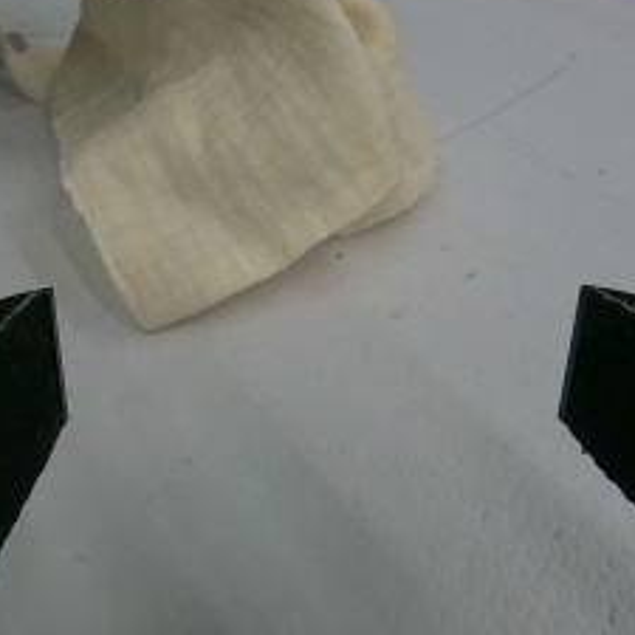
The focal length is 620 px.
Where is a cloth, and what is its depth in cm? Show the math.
Pixel: (224, 94)
Edge pixels: (62, 179), (388, 16)
Apparent size = √((388 − 62)² + (179 − 16)²) = 364 px
Real size ≈ 12.6 cm
Distance from the camera = focal length × real size ÷ apparent size = 620 × 12.6 ÷ 364 = 21.5 cm
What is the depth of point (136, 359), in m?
0.19
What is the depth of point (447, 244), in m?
0.22
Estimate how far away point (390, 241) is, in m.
0.22
